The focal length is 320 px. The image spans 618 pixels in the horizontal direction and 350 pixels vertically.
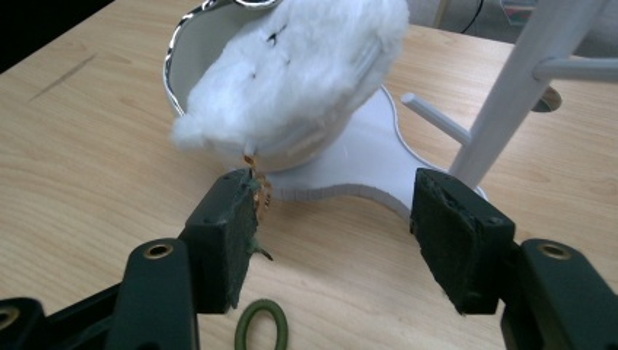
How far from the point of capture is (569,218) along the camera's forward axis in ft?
0.768

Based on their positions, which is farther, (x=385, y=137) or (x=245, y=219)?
(x=385, y=137)

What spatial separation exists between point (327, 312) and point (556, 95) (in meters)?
0.306

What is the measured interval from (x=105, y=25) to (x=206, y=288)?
47.7 cm

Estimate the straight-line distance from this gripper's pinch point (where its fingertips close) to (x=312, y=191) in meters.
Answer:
0.130

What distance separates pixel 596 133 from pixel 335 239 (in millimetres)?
257

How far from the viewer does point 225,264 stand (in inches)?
2.77

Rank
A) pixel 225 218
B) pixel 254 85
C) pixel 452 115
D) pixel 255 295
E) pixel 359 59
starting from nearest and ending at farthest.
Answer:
pixel 225 218 < pixel 359 59 < pixel 254 85 < pixel 255 295 < pixel 452 115

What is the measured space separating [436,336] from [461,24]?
1.654 metres

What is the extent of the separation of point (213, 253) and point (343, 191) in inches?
7.26

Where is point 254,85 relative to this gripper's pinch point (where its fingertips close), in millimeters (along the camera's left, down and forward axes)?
(38, -55, 61)

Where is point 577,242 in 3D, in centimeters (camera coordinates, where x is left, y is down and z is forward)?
(-19.1, 4.8, 22.3)

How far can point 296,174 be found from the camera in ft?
0.813

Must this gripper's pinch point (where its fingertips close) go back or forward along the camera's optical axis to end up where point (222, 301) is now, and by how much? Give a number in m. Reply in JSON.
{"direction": "back", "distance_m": 0.040}

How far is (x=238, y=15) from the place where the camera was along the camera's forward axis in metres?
0.214

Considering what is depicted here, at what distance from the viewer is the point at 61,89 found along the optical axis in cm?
34.2

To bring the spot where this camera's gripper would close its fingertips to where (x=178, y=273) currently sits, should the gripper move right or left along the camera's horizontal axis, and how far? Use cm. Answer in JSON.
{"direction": "left", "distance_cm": 3.3}

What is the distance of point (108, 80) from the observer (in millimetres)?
348

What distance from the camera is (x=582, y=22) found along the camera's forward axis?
0.115m

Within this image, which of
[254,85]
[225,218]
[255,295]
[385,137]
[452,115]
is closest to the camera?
[225,218]

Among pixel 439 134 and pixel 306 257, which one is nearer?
pixel 306 257

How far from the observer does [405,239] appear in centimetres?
22.9

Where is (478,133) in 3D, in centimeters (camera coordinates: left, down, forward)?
(-8.9, -2.2, 16.5)

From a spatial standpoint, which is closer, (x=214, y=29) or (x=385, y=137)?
(x=214, y=29)

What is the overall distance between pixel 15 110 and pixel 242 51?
11.41 inches

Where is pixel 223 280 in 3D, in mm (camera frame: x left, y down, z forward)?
(19, 24, 71)

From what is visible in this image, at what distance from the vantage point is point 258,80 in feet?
0.566
